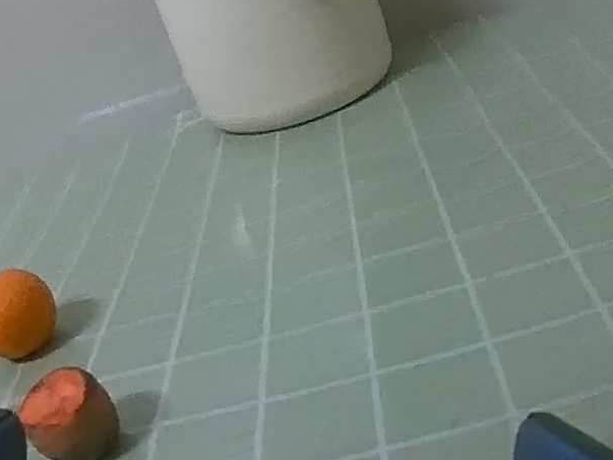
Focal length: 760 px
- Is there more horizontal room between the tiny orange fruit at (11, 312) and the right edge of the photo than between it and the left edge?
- yes
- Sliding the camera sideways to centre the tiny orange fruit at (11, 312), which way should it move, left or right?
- left
